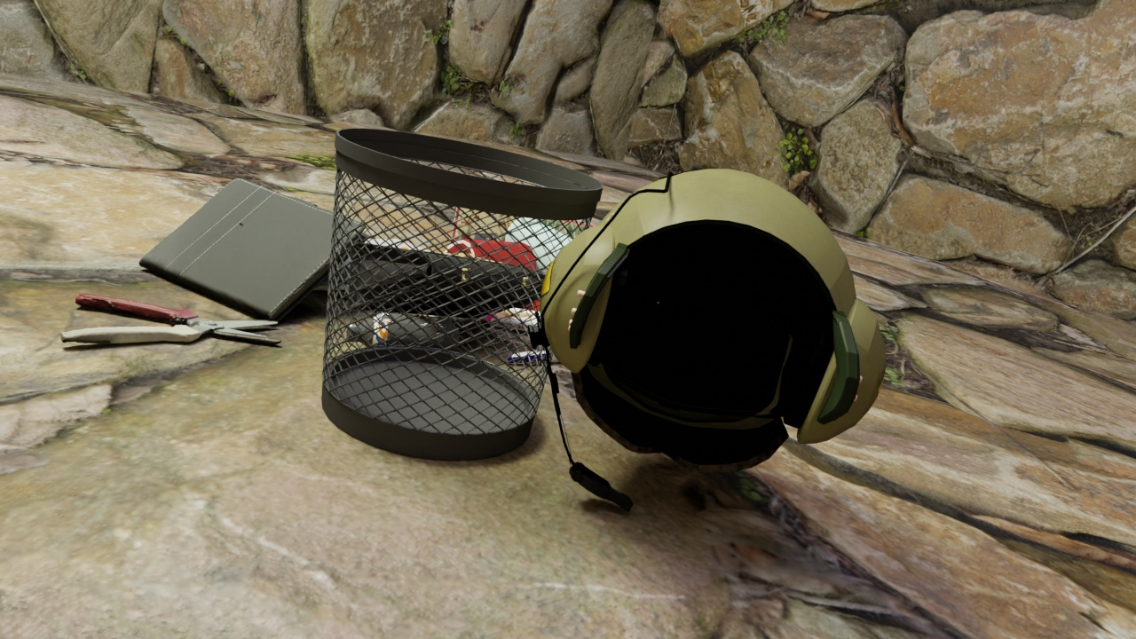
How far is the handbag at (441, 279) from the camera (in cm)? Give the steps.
Endpoints: (342, 268), (538, 294)
True span ~ 21.3 cm
Apparent span = sqrt((538 - 342)**2 + (294 - 268)**2) = 198 px
Focal length ~ 810 px
Distance from the camera = focal length * true span / apparent span = 810 * 21.3 / 198 = 87.1 cm
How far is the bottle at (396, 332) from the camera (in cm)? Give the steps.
Endpoints: (347, 328), (457, 330)
True span ~ 11.3 cm
Apparent span = sqrt((457 - 347)**2 + (330 - 328)**2) = 110 px
Distance from the camera = focal length * true span / apparent span = 810 * 11.3 / 110 = 83.2 cm
